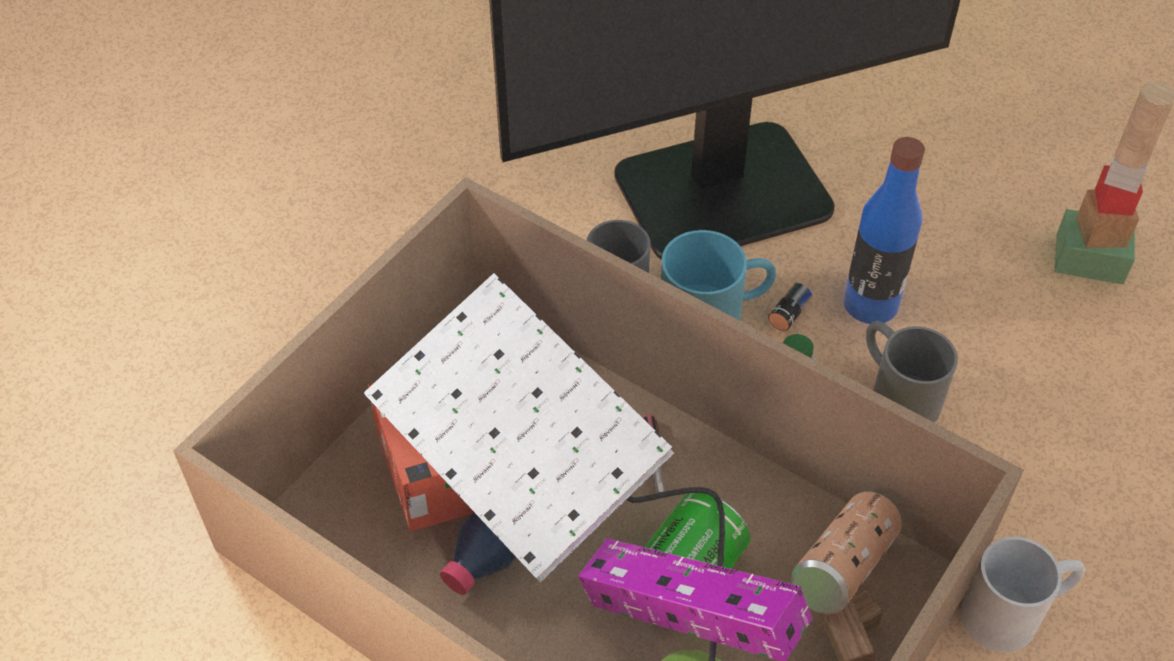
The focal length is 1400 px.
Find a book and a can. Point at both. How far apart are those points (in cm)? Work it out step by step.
Book: pixel (519, 426), depth ≈ 122.6 cm
Can: pixel (847, 552), depth ≈ 120.1 cm
Offset across the image ≈ 30.3 cm
Depth offset = 122.6 - 120.1 = 2.5 cm
Distance = √(offset across the image² + depth offset²) = √(30.3² + 2.5²) = 30.4 cm
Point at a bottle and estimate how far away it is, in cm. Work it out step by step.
Pixel: (886, 238)
Opposite edges: (859, 223), (918, 237)
Span in pixels = √((918 - 859)² + (237 - 223)²) = 61 px
True span ≈ 5.9 cm
Distance from the camera = focal length · true span / span in pixels = 1400 · 5.9 / 61 = 135.4 cm
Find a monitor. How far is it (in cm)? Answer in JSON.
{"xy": [704, 72], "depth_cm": 144.9}
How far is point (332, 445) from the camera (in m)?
1.392
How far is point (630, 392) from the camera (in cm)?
143.3
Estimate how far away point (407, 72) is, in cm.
174.5
